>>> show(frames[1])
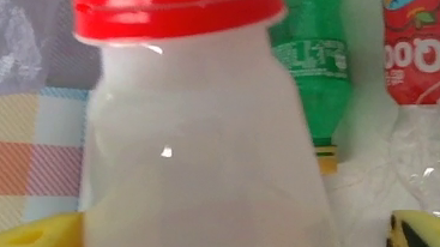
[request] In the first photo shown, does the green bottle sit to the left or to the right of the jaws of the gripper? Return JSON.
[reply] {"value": "right"}
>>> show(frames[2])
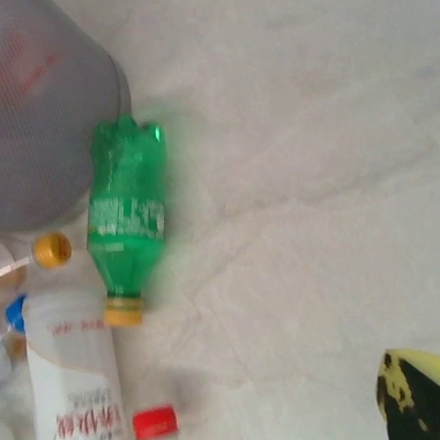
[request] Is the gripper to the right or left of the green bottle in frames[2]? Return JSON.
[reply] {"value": "right"}
